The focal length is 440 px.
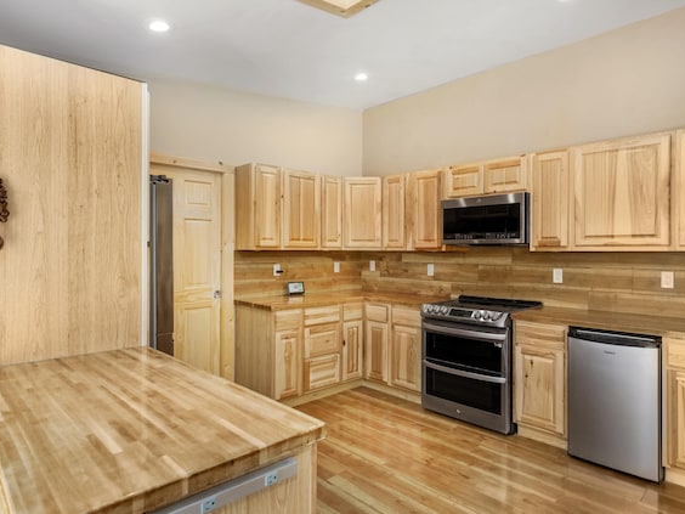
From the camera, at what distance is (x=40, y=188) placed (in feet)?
6.72

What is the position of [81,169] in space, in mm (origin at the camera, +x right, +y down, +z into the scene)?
(-1263, -424, 2162)

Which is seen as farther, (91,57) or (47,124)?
(91,57)

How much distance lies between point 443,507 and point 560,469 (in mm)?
929

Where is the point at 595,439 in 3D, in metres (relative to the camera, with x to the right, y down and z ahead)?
(1.63, 1.17, 2.81)

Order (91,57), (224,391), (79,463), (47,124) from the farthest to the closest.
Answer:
1. (91,57)
2. (47,124)
3. (224,391)
4. (79,463)

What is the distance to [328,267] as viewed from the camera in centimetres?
498

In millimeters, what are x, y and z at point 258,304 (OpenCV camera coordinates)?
(-756, 425, 3976)

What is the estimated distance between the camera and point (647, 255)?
3122 millimetres

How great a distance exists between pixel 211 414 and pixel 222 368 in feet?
9.82

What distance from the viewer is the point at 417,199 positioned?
13.9ft

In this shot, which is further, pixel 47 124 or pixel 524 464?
pixel 524 464

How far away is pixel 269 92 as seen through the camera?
4513 millimetres

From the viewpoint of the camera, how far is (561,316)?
3.13 metres

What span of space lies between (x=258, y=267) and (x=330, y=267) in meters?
0.92

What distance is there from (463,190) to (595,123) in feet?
3.66

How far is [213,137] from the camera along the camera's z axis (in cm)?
420

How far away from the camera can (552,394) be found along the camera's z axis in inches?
121

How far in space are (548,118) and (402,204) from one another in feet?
4.83

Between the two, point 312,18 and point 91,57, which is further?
point 91,57

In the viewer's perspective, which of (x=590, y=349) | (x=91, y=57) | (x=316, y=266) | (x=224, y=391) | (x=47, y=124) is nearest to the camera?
(x=224, y=391)

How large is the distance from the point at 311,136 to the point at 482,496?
379cm

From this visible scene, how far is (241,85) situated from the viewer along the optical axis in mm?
4283
